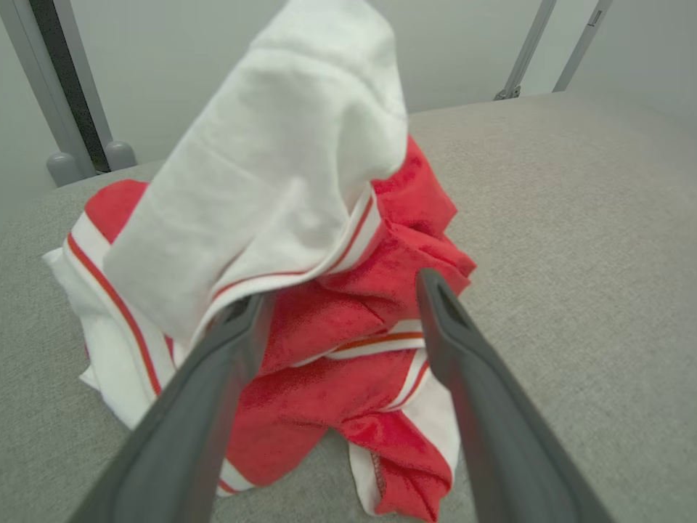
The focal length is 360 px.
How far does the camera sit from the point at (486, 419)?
2.5 in
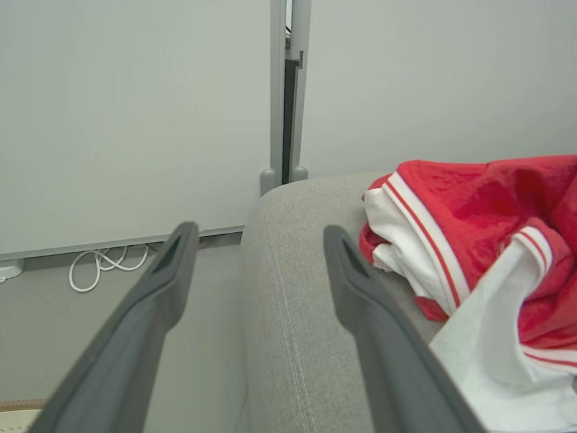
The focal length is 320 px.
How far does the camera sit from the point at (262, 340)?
12.6 in
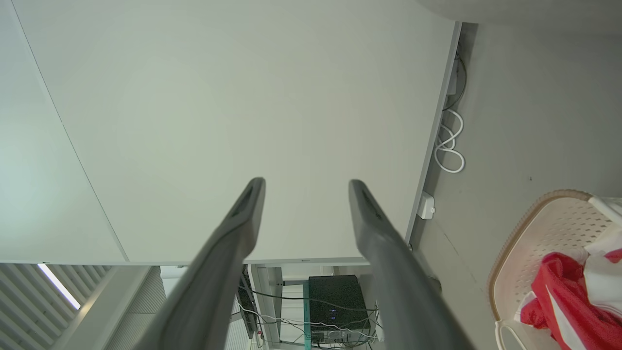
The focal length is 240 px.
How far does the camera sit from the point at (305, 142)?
29.8 in
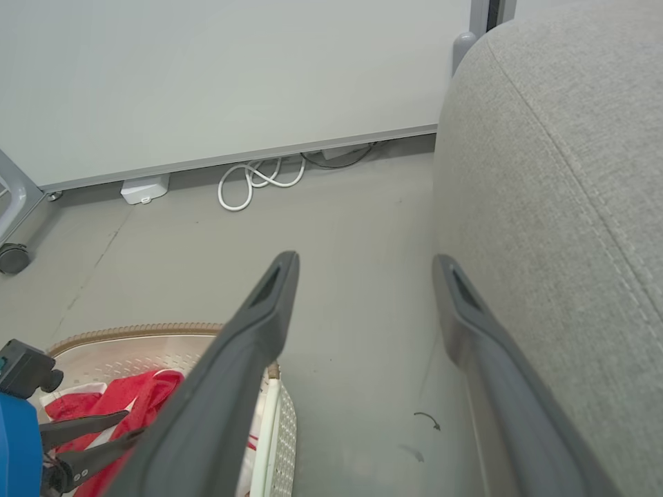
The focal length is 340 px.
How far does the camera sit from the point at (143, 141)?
27.9 in
